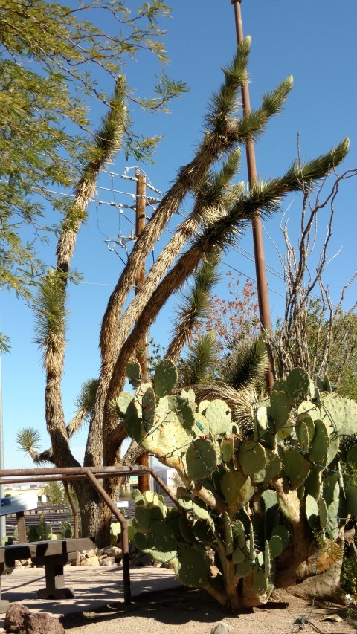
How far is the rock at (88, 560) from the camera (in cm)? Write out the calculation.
Opposite edges: (80, 562), (99, 561)
Actual span ≈ 23.4 cm
Span in the image = √((99 − 80)² + (562 − 561)²) = 19 px
Focal length ≈ 700 px
Distance = focal length × actual span / span in the image = 700 × 23.4 / 19 = 862.1 cm
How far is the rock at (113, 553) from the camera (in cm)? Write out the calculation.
Opposite edges: (103, 552), (121, 552)
Actual span ≈ 24.0 cm
Span in the image = 121 − 103 = 18 px
Distance = focal length × actual span / span in the image = 700 × 24.0 / 18 = 933.3 cm
